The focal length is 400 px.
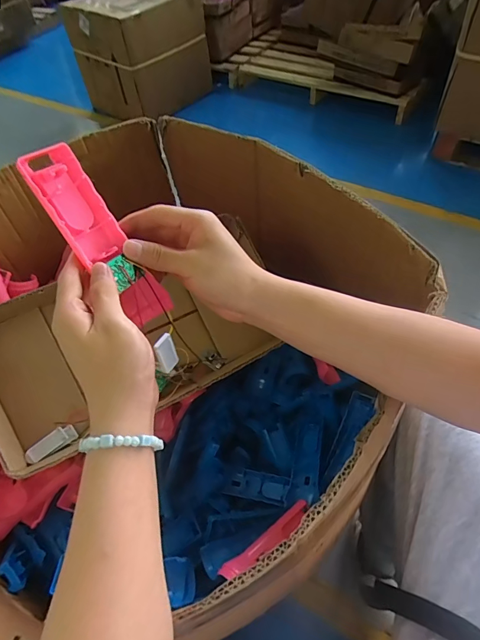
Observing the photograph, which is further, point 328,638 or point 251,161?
point 328,638

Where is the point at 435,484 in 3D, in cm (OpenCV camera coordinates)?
(23.4, 19.7, 47.9)

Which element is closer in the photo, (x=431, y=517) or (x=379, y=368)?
(x=379, y=368)

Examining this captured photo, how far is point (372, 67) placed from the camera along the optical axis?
2.32 m

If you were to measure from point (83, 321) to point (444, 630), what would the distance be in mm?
437

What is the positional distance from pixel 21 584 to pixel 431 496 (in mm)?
526

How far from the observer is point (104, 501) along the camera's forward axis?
249mm

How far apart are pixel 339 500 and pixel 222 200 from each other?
0.61 m

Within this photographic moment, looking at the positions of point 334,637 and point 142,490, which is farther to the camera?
point 334,637

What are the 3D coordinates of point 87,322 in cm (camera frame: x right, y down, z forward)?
(-10.8, 0.1, 28.1)

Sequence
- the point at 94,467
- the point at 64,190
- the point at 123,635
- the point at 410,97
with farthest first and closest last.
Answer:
the point at 410,97
the point at 64,190
the point at 94,467
the point at 123,635

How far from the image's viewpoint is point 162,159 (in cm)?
76.3

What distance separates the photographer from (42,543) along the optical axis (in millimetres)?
542

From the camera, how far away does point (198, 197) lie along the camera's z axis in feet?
2.62

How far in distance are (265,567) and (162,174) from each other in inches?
27.76

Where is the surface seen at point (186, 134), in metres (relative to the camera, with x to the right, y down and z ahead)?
(-0.092, -0.319, 0.687)

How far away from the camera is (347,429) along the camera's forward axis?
0.61 meters

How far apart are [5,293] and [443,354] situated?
633 mm

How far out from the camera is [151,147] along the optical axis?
2.420 feet

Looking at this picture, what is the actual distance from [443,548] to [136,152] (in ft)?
2.48

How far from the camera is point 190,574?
1.679 ft

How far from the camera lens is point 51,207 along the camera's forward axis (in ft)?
1.00

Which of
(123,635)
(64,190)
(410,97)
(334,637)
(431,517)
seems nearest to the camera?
(123,635)
